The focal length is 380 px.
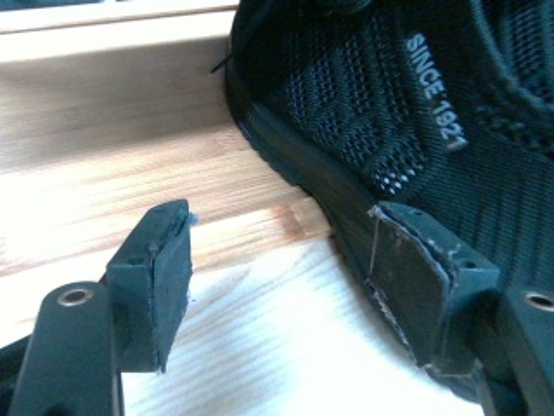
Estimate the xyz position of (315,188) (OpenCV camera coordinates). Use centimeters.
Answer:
(1.8, -1.0, 18.6)

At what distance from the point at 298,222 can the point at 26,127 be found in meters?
0.156

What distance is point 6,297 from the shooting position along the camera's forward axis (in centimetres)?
14.0

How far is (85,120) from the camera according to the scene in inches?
8.04

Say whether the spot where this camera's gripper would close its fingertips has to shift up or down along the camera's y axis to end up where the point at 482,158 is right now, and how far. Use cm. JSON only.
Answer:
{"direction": "up", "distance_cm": 2.4}

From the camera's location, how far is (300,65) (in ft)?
0.581

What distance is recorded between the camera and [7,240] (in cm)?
15.7

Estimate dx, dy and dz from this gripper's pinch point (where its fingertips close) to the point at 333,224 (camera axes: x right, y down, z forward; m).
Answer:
(0.027, 0.000, 0.071)

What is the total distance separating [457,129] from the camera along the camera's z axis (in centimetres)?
13.7

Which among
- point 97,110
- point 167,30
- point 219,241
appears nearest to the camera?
point 219,241

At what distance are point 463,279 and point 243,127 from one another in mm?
163

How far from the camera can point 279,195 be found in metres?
0.198

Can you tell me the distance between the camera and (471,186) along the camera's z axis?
0.137 meters

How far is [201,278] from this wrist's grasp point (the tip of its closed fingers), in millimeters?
69

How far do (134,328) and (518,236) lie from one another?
123 millimetres

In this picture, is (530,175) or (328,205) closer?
(530,175)

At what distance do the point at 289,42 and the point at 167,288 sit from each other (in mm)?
142

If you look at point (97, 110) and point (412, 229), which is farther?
point (97, 110)

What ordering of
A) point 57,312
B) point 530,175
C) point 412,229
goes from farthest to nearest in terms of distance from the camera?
1. point 530,175
2. point 412,229
3. point 57,312

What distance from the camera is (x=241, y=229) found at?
178 millimetres

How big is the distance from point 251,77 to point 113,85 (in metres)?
0.092

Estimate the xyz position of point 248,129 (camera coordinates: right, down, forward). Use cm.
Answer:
(-1.6, -4.4, 21.1)

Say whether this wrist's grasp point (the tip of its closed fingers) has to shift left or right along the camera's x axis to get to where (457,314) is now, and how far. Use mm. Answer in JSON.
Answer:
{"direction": "right", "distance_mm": 35}

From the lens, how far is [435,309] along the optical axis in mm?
77

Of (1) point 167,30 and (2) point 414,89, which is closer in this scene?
(2) point 414,89

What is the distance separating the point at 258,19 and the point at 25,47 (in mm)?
162

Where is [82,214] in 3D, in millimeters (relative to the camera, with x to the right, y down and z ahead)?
(-93, 3, 171)
